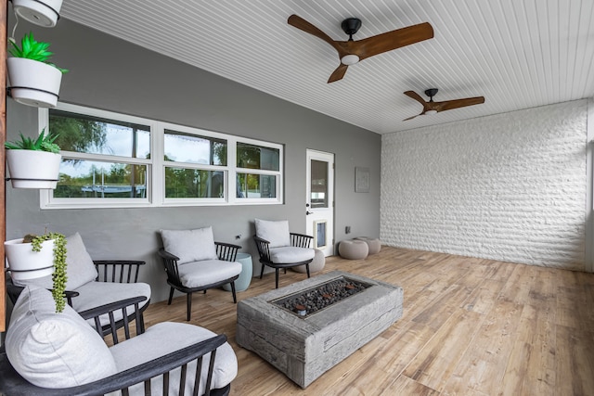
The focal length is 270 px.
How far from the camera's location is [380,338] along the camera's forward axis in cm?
228

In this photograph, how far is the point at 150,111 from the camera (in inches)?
115

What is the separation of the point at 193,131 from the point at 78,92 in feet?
3.74

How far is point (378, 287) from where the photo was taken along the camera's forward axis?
247cm

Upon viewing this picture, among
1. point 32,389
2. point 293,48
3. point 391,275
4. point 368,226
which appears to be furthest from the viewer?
point 368,226

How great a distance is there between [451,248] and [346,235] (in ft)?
7.20

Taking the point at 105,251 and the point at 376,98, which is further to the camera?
the point at 376,98

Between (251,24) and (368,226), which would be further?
(368,226)

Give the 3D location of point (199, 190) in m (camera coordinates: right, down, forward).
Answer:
(-1.25, -0.09, 3.43)

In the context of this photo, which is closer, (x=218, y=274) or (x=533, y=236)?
(x=218, y=274)

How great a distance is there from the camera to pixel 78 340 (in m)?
0.91

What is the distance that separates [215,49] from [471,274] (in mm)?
4728

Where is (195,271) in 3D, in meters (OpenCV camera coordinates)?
(-0.98, 0.71, 2.59)

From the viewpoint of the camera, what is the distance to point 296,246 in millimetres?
4188

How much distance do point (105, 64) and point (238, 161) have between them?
5.80 ft

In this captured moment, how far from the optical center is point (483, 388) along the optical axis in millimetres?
1708

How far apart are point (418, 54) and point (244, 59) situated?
6.37 feet

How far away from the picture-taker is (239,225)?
149 inches

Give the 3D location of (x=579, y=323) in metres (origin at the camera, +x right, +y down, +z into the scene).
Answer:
(2.67, 1.18, 2.55)

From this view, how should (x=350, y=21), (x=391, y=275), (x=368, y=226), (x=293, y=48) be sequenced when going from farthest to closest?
1. (x=368, y=226)
2. (x=391, y=275)
3. (x=293, y=48)
4. (x=350, y=21)

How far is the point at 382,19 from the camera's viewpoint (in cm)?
242

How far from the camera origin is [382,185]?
6629mm

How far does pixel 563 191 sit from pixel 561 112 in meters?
1.31
